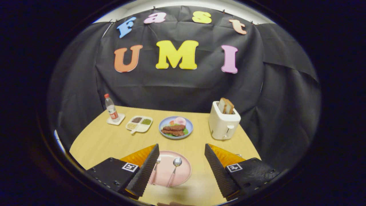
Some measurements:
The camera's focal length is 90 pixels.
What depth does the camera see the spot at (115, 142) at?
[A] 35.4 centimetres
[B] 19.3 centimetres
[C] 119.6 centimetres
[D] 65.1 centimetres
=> [A] 35.4 centimetres
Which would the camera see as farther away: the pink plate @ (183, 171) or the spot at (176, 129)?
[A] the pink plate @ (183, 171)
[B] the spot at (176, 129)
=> [B] the spot at (176, 129)
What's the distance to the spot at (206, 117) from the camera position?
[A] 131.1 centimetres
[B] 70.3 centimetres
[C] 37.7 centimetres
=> [B] 70.3 centimetres
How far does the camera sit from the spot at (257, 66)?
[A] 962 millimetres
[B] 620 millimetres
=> [B] 620 millimetres
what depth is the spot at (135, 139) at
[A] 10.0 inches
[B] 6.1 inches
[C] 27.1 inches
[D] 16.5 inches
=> [D] 16.5 inches
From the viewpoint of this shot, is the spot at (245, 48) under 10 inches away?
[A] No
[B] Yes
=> [A] No
